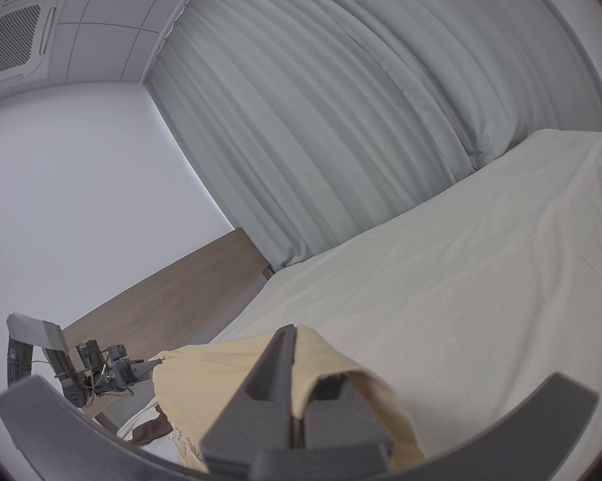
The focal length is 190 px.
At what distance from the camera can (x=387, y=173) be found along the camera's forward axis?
0.903 m

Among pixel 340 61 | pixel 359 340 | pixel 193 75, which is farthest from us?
pixel 193 75

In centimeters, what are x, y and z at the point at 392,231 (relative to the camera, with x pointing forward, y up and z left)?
(82.4, 4.0, -42.5)

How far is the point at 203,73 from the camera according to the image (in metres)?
1.029

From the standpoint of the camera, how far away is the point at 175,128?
130.3 centimetres

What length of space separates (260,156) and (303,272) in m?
0.800

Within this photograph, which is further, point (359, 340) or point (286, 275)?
point (286, 275)

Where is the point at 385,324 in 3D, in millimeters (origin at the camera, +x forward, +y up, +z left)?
(378, -185, -185)

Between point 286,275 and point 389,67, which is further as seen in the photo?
point 286,275

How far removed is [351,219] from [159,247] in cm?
122.3

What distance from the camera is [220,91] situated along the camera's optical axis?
1067mm

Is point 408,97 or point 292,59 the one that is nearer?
point 408,97

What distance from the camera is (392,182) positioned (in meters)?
0.910

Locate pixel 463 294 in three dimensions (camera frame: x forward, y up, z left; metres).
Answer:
(0.290, -0.108, -0.314)

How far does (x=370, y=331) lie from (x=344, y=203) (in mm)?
844

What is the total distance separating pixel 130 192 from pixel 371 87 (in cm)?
161.1

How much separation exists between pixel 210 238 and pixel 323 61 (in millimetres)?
1373

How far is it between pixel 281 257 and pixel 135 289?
0.963m

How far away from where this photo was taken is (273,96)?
94.8 cm

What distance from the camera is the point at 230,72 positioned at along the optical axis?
95.9 centimetres

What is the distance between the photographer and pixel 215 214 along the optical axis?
1.450m

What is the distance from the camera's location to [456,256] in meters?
0.389

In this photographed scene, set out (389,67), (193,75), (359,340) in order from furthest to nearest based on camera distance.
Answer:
(193,75)
(389,67)
(359,340)
